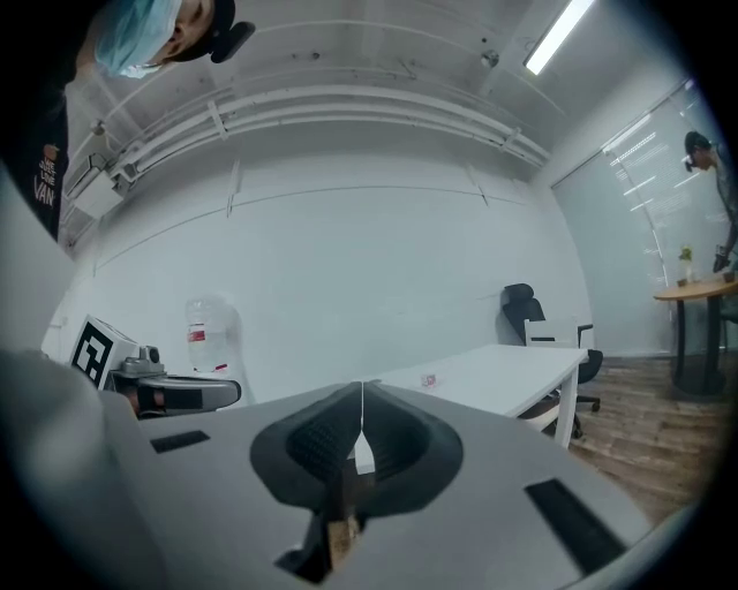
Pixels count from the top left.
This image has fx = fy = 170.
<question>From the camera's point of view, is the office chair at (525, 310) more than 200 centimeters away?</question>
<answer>Nope</answer>
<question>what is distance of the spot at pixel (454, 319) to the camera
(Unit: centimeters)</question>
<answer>Roughly 123.2 centimeters</answer>
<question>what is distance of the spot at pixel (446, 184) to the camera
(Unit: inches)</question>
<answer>Roughly 58.8 inches</answer>
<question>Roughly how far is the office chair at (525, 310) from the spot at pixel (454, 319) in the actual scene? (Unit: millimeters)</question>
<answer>Roughly 711 millimeters</answer>
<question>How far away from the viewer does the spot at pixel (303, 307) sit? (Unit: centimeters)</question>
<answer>Roughly 109.8 centimeters</answer>
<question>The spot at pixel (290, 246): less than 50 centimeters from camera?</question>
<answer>Nope</answer>
